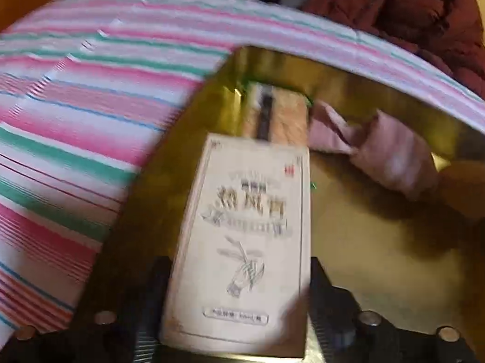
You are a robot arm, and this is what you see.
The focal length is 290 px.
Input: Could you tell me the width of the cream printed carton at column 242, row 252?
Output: Around 5.1 cm
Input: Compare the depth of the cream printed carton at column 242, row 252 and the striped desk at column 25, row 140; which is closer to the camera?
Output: The cream printed carton
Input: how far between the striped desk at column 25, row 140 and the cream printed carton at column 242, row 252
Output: Around 21.4 cm
